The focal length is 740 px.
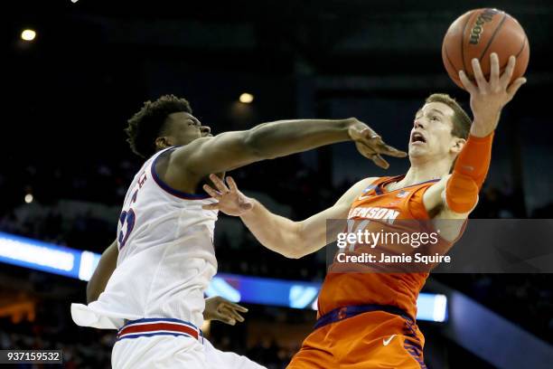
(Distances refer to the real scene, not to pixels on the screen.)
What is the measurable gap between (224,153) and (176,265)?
1.90 feet

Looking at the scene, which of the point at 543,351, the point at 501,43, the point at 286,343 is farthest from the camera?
the point at 286,343

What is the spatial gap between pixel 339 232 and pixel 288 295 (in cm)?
935

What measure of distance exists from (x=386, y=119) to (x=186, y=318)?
15.2m

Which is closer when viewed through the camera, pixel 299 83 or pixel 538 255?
pixel 538 255

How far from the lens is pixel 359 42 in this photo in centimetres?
1783

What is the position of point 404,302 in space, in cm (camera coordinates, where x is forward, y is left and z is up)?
(358, -62, -57)

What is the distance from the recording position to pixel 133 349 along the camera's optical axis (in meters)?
3.21

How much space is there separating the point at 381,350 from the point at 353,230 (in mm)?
690

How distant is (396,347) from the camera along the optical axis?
134 inches

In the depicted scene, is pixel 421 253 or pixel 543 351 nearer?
pixel 421 253

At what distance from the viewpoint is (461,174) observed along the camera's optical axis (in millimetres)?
3273

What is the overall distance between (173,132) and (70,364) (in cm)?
970

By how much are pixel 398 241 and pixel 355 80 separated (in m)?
14.9

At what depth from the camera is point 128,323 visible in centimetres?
328

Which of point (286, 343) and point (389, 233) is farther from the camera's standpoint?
point (286, 343)

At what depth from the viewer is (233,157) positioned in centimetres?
317

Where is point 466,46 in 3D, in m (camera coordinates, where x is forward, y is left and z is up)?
(3.30, -0.85, 0.62)

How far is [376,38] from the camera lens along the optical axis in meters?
17.8

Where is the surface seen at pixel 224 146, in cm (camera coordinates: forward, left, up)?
(317, 22, 17)

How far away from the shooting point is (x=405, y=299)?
3592 mm

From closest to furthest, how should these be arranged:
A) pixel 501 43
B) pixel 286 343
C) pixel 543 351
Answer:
pixel 501 43 → pixel 543 351 → pixel 286 343

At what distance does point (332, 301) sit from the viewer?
144 inches
